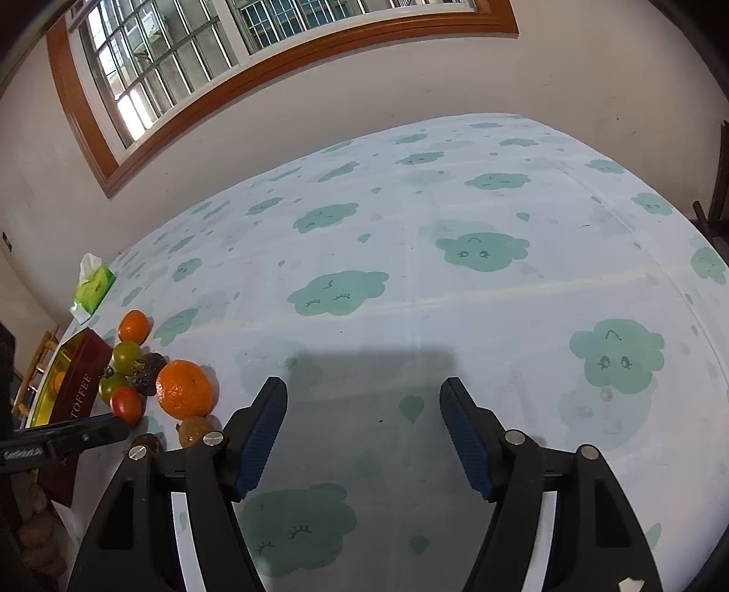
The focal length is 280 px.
How far from the camera would you say the spot at pixel 471,158 is?
29.0 centimetres
how far apart the spot at pixel 349,104 and the spot at pixel 130,300
66.7 centimetres
Quick one: the spot at pixel 305,400 or the spot at pixel 130,300, which is farther out from the camera?
the spot at pixel 130,300
How far away from the viewer does the spot at pixel 349,104 sit?
58.3 centimetres
how far is the spot at pixel 471,158 from the spot at pixel 484,523 in real life
35.4 centimetres
What is the distance between the camera and the spot at pixel 449,176?
26.9 centimetres
